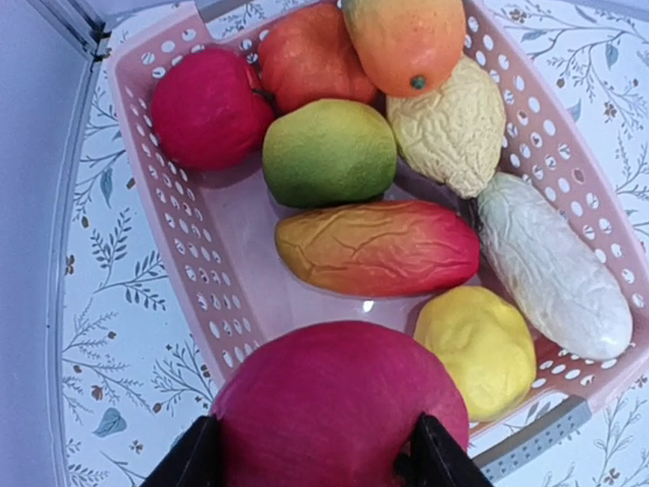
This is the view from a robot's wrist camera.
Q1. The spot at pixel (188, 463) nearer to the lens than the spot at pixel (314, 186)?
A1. Yes.

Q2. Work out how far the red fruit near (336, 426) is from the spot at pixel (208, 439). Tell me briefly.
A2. Roughly 2.9cm in a straight line.

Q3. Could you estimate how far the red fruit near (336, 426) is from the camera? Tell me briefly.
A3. Depth: 7.8cm.

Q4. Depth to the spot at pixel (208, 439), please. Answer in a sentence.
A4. That's 8.0cm.

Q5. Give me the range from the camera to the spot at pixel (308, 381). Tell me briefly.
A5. Approximately 8.6cm.

